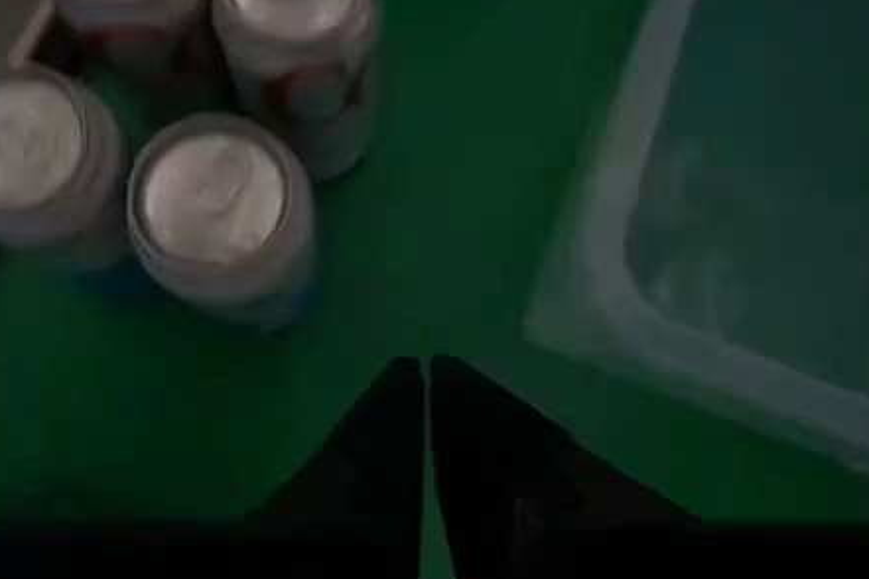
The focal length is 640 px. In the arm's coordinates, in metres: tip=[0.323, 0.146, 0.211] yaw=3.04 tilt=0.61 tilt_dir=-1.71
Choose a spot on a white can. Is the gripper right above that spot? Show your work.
White can: pixel (221, 213)
Where the gripper would land: (370, 428)
Gap right in the image ≈ -0.054 m
Gap up in the image ≈ 0.065 m
Image right, in the arm's axes = (cos(yaw), sin(yaw)) = (cos(3.04), sin(3.04)) = (-0.995, 0.101)
Image up, in the arm's axes = (-sin(yaw), cos(yaw)) = (-0.101, -0.995)
Move = gap right · image right + gap up · image up = -0.054 · (-0.995, 0.101) + 0.065 · (-0.101, -0.995) = (0.047, -0.070) m
Target = tip + move = (0.323, 0.146) + (0.047, -0.070) = (0.370, 0.076) m
Length of the move = √(0.047² + (-0.070)²) = 0.084 m
Lined up (within 0.02 m)? 0.084 ≥ 0.02, so no
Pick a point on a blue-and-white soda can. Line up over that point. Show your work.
Blue-and-white soda can: pixel (24, 140)
Where the gripper would land: (370, 428)
Gap right in the image ≈ -0.122 m
Gap up in the image ≈ 0.091 m
Image right, in the arm's axes = (cos(yaw), sin(yaw)) = (cos(3.04), sin(3.04)) = (-0.995, 0.101)
Image up, in the arm's axes = (-sin(yaw), cos(yaw)) = (-0.101, -0.995)
Move = gap right · image right + gap up · image up = -0.122 · (-0.995, 0.101) + 0.091 · (-0.101, -0.995) = (0.112, -0.103) m
Target = tip + move = (0.323, 0.146) + (0.112, -0.103) = (0.435, 0.043) m
Length of the move = √(0.112² + (-0.103)²) = 0.152 m
Lined up to begin with (within 0.02 m)? 0.152 ≥ 0.02, so no
